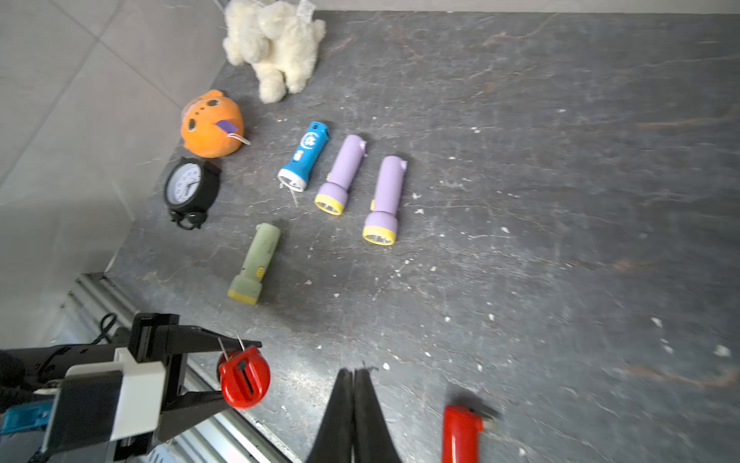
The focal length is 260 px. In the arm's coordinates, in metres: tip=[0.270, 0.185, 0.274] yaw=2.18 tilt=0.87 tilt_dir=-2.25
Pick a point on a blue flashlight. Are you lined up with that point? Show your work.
Blue flashlight: pixel (294, 174)
Going straight down, the gripper lands at: (420, 349)
Gap right in the picture ≈ -0.179 m
Gap up in the picture ≈ 0.243 m
Picture right, in the arm's axes = (cos(yaw), sin(yaw)) = (cos(2.18), sin(2.18)) = (-0.572, 0.820)
Picture up, in the arm's axes = (-sin(yaw), cos(yaw)) = (-0.820, -0.572)
Move = gap right · picture right + gap up · picture up = -0.179 · (-0.572, 0.820) + 0.243 · (-0.820, -0.572) = (-0.097, -0.286) m
Target = tip + move = (0.270, 0.185) + (-0.097, -0.286) = (0.173, -0.101) m
Distance to move = √((-0.097)² + (-0.286)²) = 0.302 m
Lined up (within 0.02 m)? 0.302 ≥ 0.02, so no
